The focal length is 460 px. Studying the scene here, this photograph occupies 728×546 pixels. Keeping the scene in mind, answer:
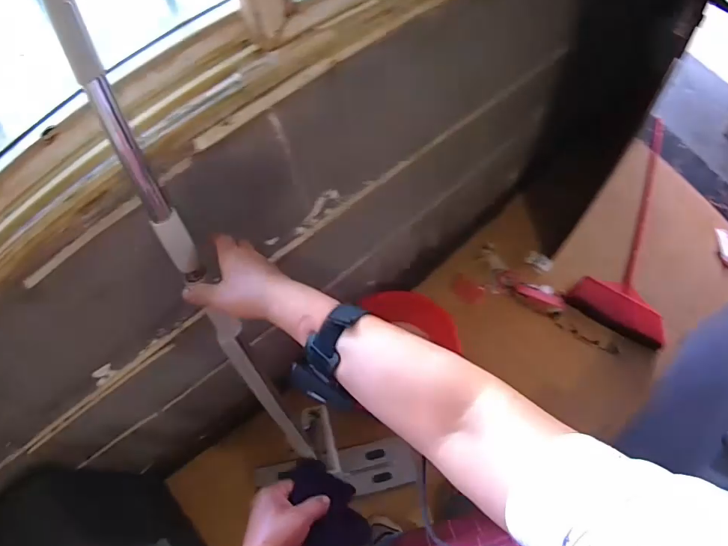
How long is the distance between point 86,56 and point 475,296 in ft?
3.900

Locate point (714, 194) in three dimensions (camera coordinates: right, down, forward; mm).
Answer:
(1358, -261, 1370)

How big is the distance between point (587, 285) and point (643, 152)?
2.182 feet

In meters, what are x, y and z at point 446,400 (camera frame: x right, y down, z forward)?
(0.060, 0.093, 0.321)

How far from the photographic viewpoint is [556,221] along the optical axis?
170.8cm

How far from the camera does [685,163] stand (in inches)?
56.54

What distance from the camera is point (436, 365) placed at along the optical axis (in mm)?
336

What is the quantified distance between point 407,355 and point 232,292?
0.187 metres

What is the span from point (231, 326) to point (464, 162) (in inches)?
25.17

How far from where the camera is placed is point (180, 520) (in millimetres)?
1001

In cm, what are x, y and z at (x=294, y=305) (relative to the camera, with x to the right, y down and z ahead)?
(-6.1, 2.9, 40.6)

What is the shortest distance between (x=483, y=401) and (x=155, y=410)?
80.4 centimetres

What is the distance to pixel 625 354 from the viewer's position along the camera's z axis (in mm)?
1226

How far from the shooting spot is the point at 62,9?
0.846 ft

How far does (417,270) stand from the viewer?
1.281 meters

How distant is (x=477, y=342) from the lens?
1269 millimetres

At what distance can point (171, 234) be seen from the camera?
1.503 ft

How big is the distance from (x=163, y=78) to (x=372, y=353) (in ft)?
1.154
